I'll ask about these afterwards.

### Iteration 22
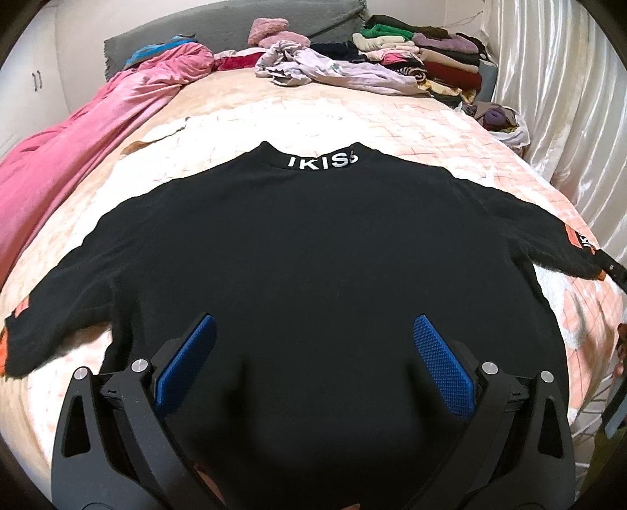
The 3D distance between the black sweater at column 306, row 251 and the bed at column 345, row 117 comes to 36.6 cm.
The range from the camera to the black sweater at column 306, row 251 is 19.9 cm.
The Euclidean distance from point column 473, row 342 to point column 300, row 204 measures 19.9 cm.
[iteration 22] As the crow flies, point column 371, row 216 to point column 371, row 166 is 9.5 cm.
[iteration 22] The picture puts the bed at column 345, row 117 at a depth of 43.7 cm.

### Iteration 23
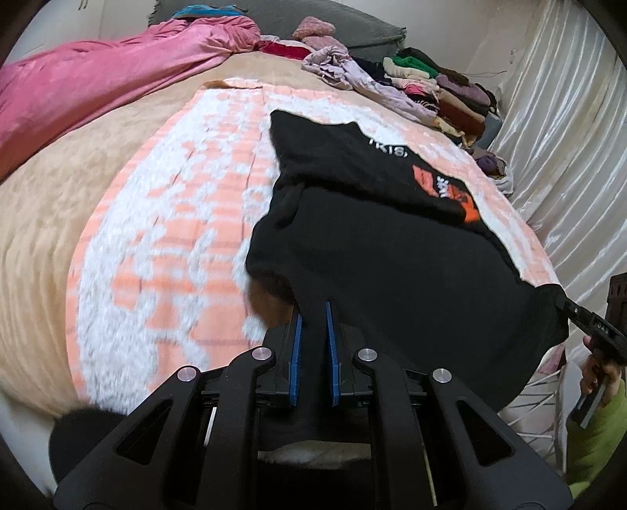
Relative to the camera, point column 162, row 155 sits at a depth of 23.1 cm.
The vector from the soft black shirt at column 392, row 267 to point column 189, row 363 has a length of 18.4 cm.
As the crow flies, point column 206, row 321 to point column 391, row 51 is 237.7 cm.

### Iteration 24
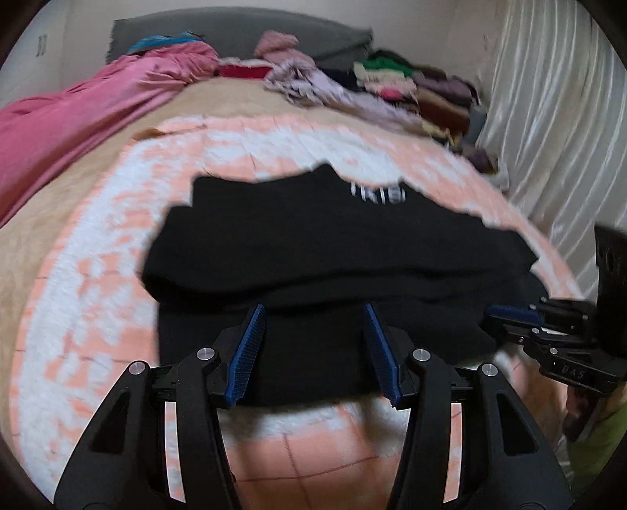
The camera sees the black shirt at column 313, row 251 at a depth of 17.7 cm.
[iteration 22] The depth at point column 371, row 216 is 22.9 cm.
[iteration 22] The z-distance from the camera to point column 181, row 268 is 17.8 cm.
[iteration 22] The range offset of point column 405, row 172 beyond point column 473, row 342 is 13.5 cm.
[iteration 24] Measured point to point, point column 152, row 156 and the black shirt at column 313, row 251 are 30.4 cm apart.
